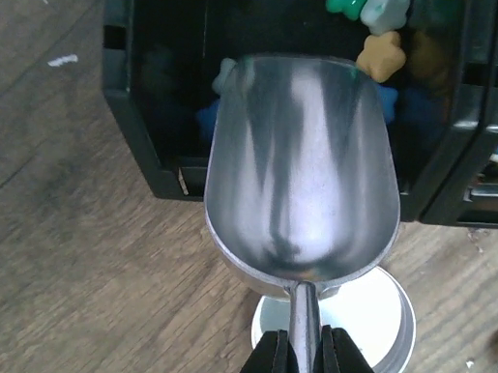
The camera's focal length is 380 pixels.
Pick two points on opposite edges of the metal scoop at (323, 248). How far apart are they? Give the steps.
Real size ≈ 4.5 cm
Endpoints: (219, 248), (389, 248)
Size in the image = 389 - 219 = 170 px
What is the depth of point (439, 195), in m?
0.154
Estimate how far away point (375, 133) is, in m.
0.124
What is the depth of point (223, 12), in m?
0.184
